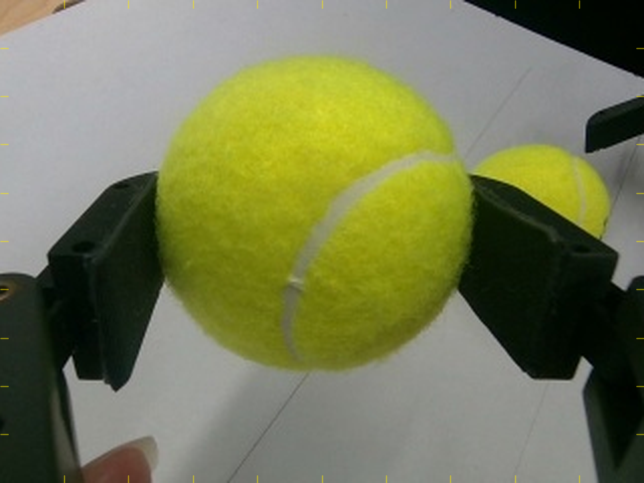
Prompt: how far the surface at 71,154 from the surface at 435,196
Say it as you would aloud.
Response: Twenty-three centimetres

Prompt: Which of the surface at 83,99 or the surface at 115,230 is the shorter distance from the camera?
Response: The surface at 115,230

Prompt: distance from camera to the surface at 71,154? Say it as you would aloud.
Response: Twenty-four centimetres

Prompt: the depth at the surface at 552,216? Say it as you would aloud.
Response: Nine centimetres

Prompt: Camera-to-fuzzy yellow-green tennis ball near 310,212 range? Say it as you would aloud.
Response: Eight centimetres

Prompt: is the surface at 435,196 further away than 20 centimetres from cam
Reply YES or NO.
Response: NO

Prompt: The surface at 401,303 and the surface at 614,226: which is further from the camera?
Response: The surface at 614,226

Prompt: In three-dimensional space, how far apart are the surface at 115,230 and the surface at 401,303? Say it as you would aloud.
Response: Six centimetres

